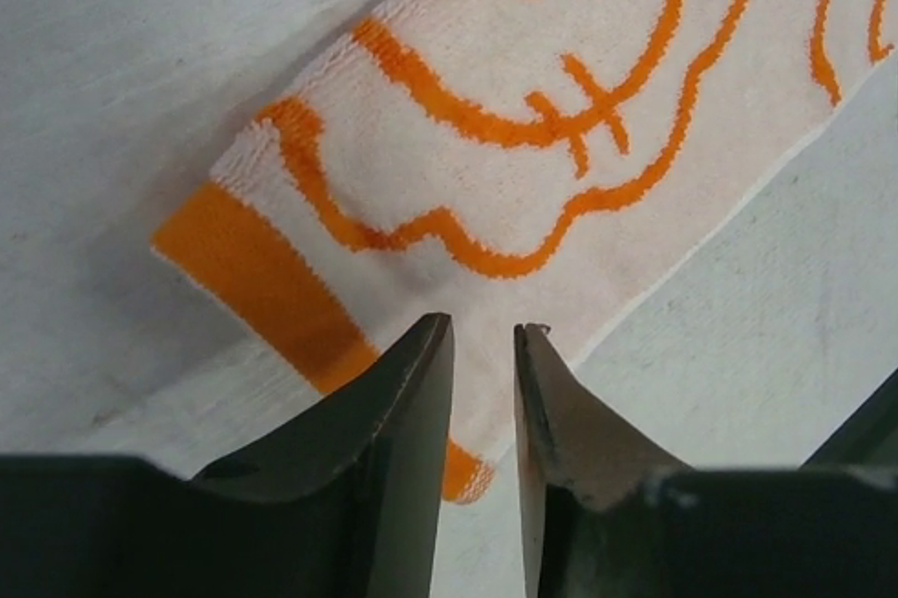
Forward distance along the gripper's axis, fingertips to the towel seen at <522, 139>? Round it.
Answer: Estimated 2 in.
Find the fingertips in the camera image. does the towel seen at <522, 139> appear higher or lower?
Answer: The towel seen at <522, 139> is higher in the camera image.
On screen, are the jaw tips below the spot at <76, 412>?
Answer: No.
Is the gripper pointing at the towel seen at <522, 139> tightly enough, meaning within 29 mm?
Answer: Yes
